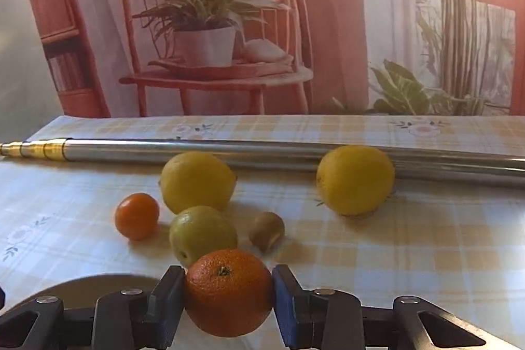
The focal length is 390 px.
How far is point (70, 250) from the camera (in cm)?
32.1
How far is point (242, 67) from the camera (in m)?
0.776
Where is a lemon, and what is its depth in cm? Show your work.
Position in the image: (354, 176)
Edge pixels: (355, 145), (355, 214)
Span in the image = 214 - 145 = 69 px
Real span ≈ 5.2 cm
Distance from the camera = focal length × real span / span in the image = 390 × 5.2 / 69 = 29.4 cm
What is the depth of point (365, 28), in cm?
63.5
